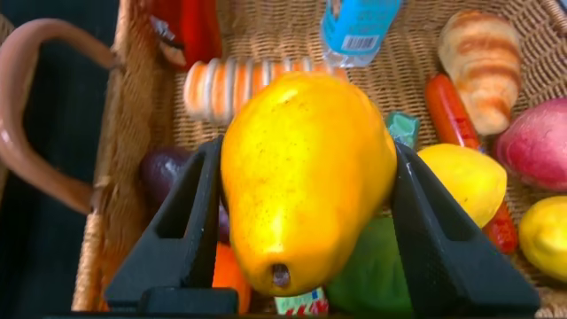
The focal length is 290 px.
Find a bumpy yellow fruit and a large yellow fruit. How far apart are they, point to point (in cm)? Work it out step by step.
Bumpy yellow fruit: at (471, 174), depth ≈ 18.9 cm
Large yellow fruit: at (307, 159), depth ≈ 8.6 cm
Offset in the image plane ≈ 11.8 cm
Depth offset = 18.9 - 8.6 = 10.3 cm
Distance = √(offset in the image plane² + depth offset²) = √(11.8² + 10.3²) = 15.7 cm
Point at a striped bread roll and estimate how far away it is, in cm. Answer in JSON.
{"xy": [479, 39], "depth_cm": 25.4}
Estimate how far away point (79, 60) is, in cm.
29.7
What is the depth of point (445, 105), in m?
0.261
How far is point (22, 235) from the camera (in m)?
0.226
